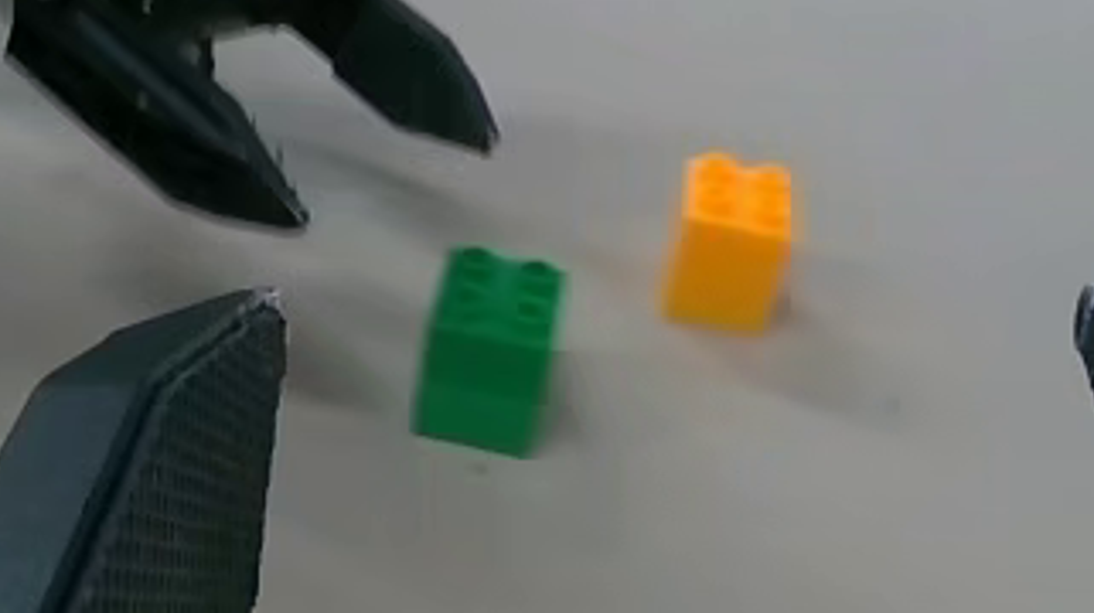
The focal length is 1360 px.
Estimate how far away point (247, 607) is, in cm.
9.0
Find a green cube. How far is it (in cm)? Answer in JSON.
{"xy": [495, 355], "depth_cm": 31.5}
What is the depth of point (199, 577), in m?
0.080
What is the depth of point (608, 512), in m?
0.324
